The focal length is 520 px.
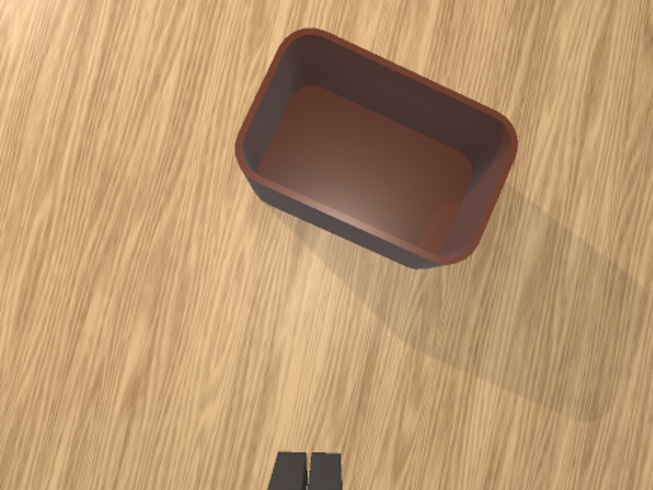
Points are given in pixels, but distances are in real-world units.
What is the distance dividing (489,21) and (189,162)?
21.4 centimetres

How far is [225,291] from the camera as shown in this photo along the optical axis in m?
0.323

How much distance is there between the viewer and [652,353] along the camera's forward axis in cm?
32.7

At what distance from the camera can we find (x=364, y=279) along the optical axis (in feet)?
1.069

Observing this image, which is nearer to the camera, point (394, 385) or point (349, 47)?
point (349, 47)

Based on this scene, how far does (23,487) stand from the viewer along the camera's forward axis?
31.0cm

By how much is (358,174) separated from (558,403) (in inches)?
7.62

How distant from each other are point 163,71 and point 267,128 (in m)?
0.083

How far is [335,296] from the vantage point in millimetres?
324

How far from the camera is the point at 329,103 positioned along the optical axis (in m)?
0.332

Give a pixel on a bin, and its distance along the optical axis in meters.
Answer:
(374,151), 0.330 meters

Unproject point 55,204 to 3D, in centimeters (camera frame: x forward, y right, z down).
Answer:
(32.4, -16.4, -2.4)

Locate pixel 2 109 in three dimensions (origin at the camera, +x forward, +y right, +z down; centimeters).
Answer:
(32.8, -19.6, -8.2)

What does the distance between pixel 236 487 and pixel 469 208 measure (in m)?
0.217

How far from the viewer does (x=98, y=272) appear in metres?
0.322

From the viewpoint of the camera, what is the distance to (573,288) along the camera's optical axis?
32.9 cm
